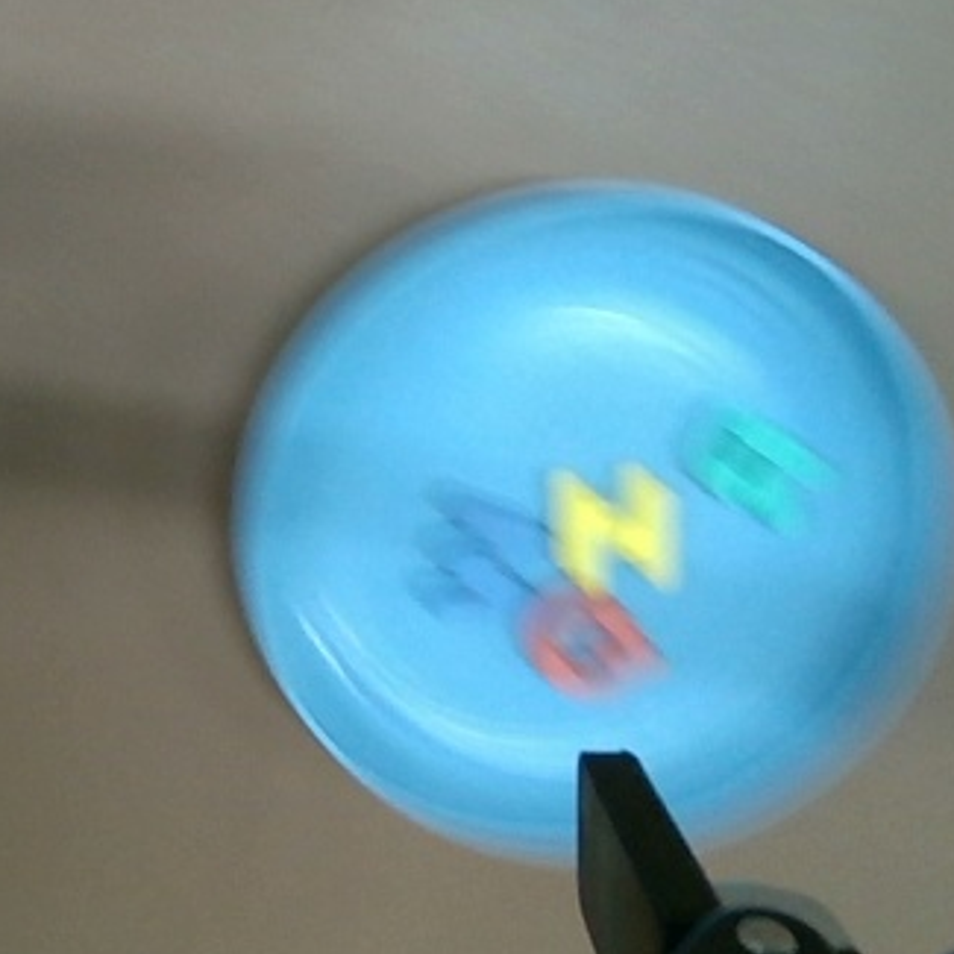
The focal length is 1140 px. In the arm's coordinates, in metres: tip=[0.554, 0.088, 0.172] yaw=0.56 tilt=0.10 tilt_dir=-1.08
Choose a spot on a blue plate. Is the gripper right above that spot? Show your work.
Blue plate: at (550, 297)
Spot straight below the gripper: (279, 451)
Gap right in the picture: about 0.077 m
Gap up in the picture: about 0.039 m
Picture right, in the arm's axes = (cos(yaw), sin(yaw)) = (cos(0.56), sin(0.56)) = (0.847, 0.531)
Picture up, in the arm's axes = (-sin(yaw), cos(yaw)) = (-0.531, 0.847)
Move = gap right * picture right + gap up * picture up = 0.077 * (0.847, 0.531) + 0.039 * (-0.531, 0.847) = (0.045, 0.074) m
Goal = tip + move = (0.554, 0.088) + (0.045, 0.074) = (0.599, 0.162) m
Length of the move = sqrt(0.045^2 + 0.074^2) = 0.087 m
Lined up (within 0.02 m)? 0.087 >= 0.02, so no
